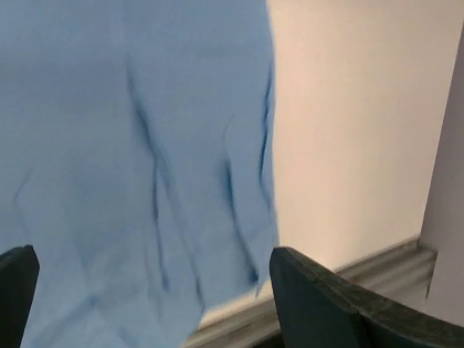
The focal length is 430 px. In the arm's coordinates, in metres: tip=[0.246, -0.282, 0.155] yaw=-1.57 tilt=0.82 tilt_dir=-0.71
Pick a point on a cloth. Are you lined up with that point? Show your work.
Cloth: at (61, 95)
Spot straight below the gripper: (23, 177)
Offset right in the picture ≈ 0.026 m
Offset up in the picture ≈ 0.047 m
Picture right, in the arm's axes = (cos(yaw), sin(yaw)) = (cos(-1.57), sin(-1.57)) = (0.001, -1.000)
Picture up, in the arm's axes = (-sin(yaw), cos(yaw)) = (1.000, 0.001)
Move = offset right × picture right + offset up × picture up = 0.026 × (0.001, -1.000) + 0.047 × (1.000, 0.001) = (0.047, -0.026) m
Target = tip + move = (0.246, -0.282) + (0.047, -0.026) = (0.293, -0.308) m
Length of the move = √(0.047² + (-0.026)²) = 0.054 m
Lined up (within 0.02 m)? 0.054 ≥ 0.02, so no
